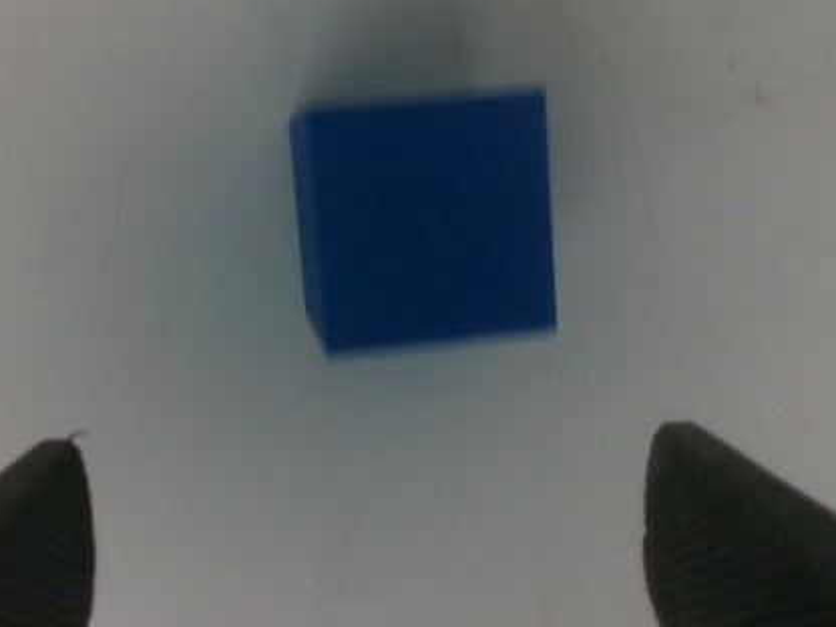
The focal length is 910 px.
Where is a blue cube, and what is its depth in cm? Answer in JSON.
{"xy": [429, 220], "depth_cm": 18.5}
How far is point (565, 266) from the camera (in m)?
0.24
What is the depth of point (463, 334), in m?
0.19
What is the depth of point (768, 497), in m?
0.09
